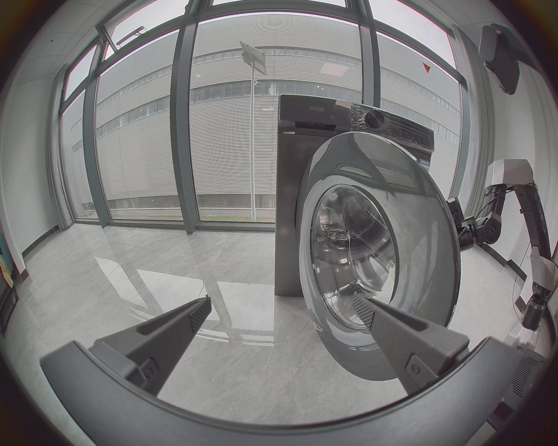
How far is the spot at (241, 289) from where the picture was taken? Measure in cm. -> Approximately 75.0 cm.
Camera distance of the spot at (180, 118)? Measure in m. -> I'd estimate 0.881 m.
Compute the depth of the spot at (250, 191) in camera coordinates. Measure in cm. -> Approximately 123.9 cm.
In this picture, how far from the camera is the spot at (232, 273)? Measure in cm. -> Approximately 85.5 cm.
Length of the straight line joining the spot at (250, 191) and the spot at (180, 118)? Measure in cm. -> Estimated: 82.6 cm.
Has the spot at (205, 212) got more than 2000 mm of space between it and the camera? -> No.
